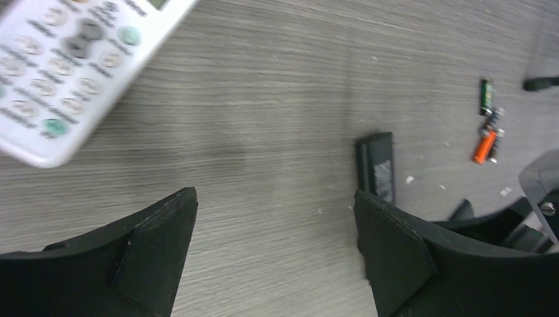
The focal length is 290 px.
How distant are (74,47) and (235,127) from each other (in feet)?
0.309

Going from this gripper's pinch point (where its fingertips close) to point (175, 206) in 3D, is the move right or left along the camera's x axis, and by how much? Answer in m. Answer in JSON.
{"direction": "left", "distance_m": 0.040}

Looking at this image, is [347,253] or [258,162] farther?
[347,253]

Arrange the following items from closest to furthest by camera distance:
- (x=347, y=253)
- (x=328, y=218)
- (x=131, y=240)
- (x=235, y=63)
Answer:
1. (x=131, y=240)
2. (x=235, y=63)
3. (x=328, y=218)
4. (x=347, y=253)

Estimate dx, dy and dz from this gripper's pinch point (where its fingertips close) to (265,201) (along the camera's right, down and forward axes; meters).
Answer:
(-0.007, 0.013, 0.063)

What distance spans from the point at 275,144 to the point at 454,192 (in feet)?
0.856

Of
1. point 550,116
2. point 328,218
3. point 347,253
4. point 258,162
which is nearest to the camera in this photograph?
point 258,162

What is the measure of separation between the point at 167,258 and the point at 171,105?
0.306ft

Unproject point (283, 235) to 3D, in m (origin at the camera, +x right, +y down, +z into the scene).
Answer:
(0.003, 0.061, 0.226)

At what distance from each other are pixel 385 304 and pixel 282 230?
0.413 ft

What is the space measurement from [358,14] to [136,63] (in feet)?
0.561

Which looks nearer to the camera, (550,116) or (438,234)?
(438,234)

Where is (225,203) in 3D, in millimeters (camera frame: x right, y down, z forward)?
(-37, 30, 197)

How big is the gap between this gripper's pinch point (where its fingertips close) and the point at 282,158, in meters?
0.066

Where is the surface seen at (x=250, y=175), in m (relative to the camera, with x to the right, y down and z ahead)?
(-0.020, 0.012, 0.202)

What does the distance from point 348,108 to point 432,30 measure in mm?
125

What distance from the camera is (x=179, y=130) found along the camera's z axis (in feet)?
0.566

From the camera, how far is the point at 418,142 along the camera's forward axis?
0.291 meters

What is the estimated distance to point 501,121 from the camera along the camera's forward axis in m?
0.368

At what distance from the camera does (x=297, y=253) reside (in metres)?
0.238

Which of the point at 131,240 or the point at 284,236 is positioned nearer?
the point at 131,240

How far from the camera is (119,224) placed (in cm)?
9.3

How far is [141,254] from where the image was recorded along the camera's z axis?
0.290ft

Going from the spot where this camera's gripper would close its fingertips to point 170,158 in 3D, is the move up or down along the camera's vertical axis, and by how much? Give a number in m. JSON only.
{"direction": "up", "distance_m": 0.018}

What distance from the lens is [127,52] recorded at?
13.4 cm

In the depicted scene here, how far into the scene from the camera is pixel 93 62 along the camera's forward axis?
5.05 inches

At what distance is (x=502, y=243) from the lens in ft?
0.625
